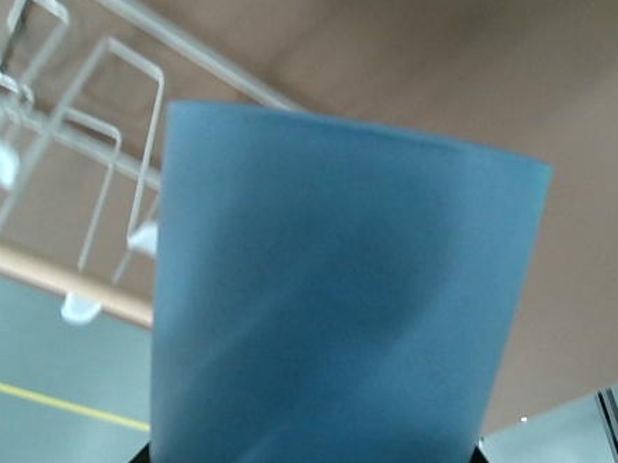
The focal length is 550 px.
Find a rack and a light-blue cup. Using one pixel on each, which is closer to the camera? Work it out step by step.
Rack: at (80, 107), depth: about 39.9 cm
Light-blue cup: at (333, 331), depth: about 13.3 cm
Compare the depths: 13.3 < 39.9
Closer: light-blue cup
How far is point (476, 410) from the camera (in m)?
0.15
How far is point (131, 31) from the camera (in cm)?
35.7
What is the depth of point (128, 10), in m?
0.35
